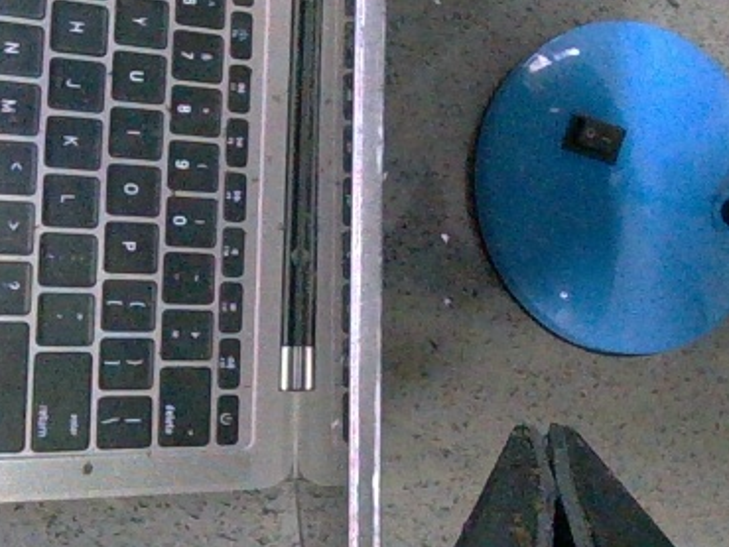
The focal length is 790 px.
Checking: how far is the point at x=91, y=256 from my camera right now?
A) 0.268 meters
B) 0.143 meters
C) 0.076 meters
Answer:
A) 0.268 meters
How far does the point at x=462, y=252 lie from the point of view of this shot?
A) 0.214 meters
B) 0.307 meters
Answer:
B) 0.307 meters
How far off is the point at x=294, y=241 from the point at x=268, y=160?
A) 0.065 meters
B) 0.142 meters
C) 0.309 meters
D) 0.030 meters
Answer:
D) 0.030 meters
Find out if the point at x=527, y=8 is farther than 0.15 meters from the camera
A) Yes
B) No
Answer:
A) Yes
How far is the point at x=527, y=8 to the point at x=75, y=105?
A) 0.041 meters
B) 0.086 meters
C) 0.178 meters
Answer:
C) 0.178 meters
